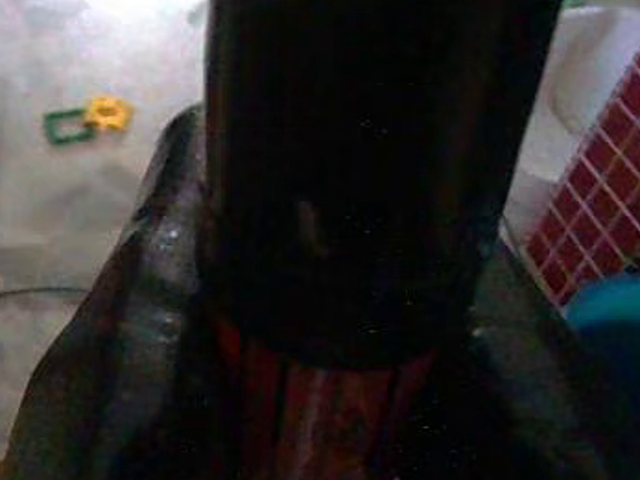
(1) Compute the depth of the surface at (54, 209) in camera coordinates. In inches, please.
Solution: 40.8 in
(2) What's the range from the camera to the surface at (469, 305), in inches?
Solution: 2.6 in
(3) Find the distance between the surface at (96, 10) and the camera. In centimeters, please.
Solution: 135.2 cm
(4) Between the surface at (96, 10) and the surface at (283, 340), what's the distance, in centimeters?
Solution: 142.5 cm
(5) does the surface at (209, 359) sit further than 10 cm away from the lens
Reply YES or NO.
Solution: NO
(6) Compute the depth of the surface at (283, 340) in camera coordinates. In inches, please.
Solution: 2.5 in
